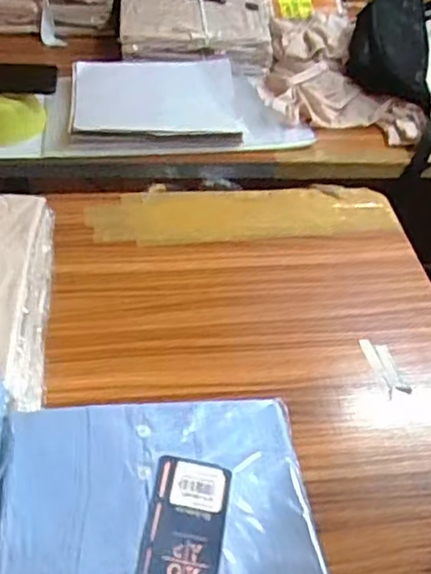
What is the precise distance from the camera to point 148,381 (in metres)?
0.656

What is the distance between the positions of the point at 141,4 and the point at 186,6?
0.079 metres

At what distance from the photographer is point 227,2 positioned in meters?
1.131

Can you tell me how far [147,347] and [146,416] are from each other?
0.179 meters

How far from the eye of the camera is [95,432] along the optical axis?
1.623 ft

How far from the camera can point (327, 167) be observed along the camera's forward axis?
3.195 feet

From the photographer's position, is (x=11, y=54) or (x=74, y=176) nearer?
(x=74, y=176)

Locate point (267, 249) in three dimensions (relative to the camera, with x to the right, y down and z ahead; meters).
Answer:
(0.065, -0.048, 0.805)

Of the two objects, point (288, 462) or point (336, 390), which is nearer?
point (288, 462)

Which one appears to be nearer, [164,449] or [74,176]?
[164,449]

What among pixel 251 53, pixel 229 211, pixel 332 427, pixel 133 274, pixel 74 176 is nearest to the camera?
pixel 332 427

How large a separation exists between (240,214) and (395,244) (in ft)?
0.659

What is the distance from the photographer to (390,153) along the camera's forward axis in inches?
38.39

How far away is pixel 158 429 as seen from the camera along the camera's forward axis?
0.502 m

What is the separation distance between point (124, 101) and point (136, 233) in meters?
0.370

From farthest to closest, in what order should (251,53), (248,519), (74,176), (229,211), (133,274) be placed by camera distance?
(251,53) > (74,176) > (229,211) > (133,274) > (248,519)

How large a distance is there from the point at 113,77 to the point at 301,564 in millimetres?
822

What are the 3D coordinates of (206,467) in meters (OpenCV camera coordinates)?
(-0.006, 0.129, 0.480)

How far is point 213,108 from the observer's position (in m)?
1.141

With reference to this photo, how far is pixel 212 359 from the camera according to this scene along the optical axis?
684mm

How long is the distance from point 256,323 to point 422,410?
18.9 cm

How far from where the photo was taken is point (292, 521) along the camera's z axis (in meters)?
0.464

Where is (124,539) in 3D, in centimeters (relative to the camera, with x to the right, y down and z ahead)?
(-5.9, 16.3, 43.8)
